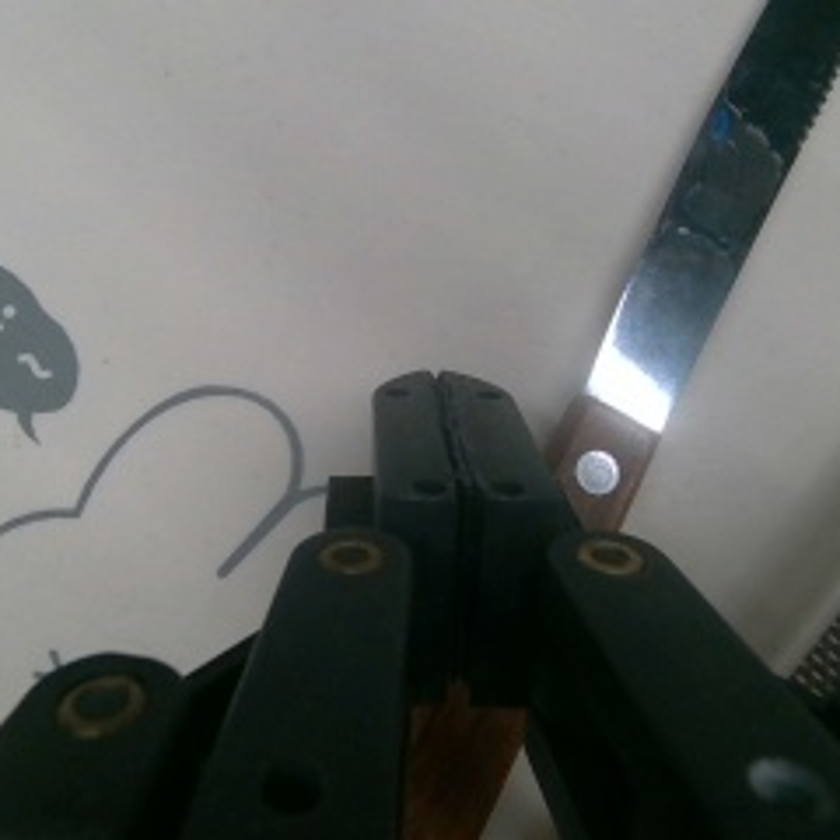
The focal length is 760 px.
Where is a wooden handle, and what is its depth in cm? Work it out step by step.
Location: (603, 446)
Edge pixels: (550, 444), (635, 486)
Span in pixels = sqrt((635 - 550)^2 + (486 - 444)^2) = 95 px
True span: about 1.4 cm
Depth = focal length * true span / span in pixels = 760 * 1.4 / 95 = 11.2 cm
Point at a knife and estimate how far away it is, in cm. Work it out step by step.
Location: (764, 113)
Edge pixels: (653, 232), (739, 272)
Span in pixels = sqrt((739 - 653)^2 + (272 - 232)^2) = 95 px
True span: about 1.4 cm
Depth = focal length * true span / span in pixels = 760 * 1.4 / 95 = 11.2 cm
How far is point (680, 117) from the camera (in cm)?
12.0
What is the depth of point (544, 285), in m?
0.116
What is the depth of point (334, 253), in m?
0.117
